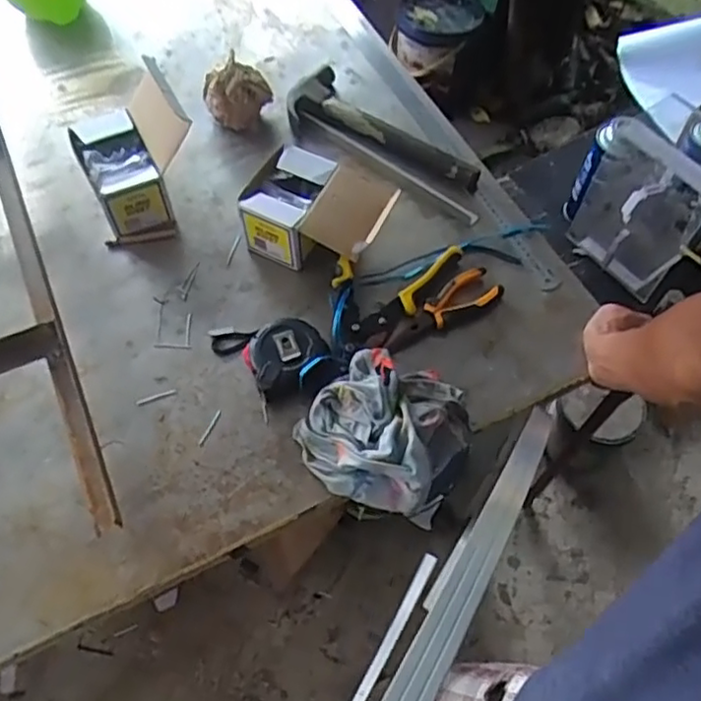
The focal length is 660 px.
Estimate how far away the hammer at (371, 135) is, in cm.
88.0
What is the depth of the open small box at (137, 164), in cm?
79.9
